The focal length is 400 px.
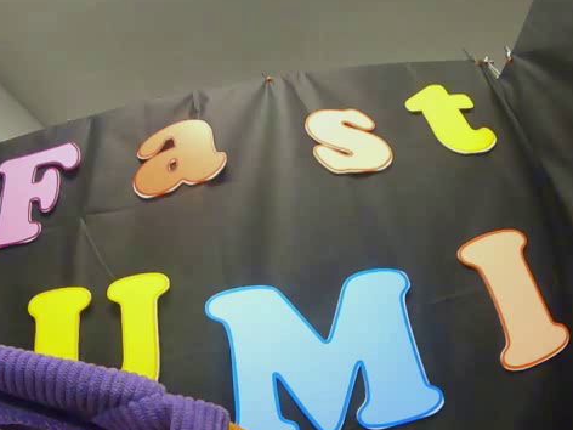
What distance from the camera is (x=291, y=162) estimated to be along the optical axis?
2.797 feet

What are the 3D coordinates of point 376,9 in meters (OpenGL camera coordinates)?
(0.650, 1.483, -2.132)

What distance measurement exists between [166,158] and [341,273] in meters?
0.533

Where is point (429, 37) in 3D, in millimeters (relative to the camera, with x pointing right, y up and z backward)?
(1066, 1409, -2356)

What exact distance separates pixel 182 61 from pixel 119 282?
217.6 centimetres

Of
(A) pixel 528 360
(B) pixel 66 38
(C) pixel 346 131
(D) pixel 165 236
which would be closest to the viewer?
(A) pixel 528 360

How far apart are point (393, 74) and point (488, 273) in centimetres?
72.0

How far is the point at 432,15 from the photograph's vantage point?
217.0 centimetres

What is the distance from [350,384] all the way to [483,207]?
0.475 meters

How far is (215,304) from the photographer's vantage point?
0.639 m

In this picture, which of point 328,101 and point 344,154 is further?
point 328,101

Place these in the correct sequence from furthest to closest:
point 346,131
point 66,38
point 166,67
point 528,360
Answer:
1. point 166,67
2. point 66,38
3. point 346,131
4. point 528,360

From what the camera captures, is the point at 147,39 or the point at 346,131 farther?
the point at 147,39

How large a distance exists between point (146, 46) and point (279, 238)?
2.133 m

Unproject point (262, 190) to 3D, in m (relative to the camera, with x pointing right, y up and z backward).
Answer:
(-0.048, 0.059, -0.809)

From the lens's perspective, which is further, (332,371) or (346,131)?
(346,131)

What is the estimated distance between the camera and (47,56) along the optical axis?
2036 millimetres

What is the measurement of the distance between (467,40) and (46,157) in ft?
9.227

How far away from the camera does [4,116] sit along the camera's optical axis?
7.129 ft

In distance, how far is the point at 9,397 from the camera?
0.315ft

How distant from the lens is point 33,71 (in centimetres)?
211.6

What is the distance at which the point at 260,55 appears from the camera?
7.988 ft

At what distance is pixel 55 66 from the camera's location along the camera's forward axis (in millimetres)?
2134
